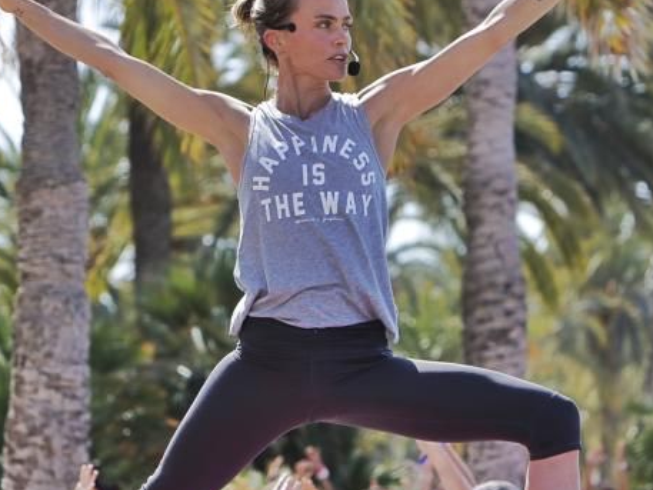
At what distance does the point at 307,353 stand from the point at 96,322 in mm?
14529

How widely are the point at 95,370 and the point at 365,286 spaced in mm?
13317

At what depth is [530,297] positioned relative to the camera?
1907 inches

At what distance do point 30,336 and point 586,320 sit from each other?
39.9 m

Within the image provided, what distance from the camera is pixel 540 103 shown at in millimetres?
25932

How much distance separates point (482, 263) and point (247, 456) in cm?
967

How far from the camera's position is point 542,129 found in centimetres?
2477

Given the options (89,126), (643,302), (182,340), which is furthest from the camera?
(643,302)

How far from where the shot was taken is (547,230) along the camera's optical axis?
28156 mm

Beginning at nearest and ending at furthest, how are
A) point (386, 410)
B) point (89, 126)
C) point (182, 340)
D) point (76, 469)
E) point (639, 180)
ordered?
point (386, 410), point (76, 469), point (182, 340), point (639, 180), point (89, 126)

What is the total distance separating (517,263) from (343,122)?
965 cm

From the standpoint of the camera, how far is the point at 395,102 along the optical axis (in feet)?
17.7

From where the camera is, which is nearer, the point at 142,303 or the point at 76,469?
the point at 76,469

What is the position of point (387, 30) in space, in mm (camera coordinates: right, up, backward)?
(380, 1325, -13555)

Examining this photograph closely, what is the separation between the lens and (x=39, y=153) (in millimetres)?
13163

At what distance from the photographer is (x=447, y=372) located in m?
5.08

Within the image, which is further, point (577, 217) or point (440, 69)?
point (577, 217)

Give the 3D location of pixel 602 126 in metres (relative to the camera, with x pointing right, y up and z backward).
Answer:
(3.25, 1.40, -25.79)

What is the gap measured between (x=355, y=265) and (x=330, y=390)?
11.7 inches

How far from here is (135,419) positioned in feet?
58.7

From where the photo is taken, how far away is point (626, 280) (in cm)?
5200

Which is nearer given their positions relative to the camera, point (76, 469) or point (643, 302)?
point (76, 469)

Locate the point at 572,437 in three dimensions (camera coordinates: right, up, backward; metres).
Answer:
(0.58, -0.45, -5.15)
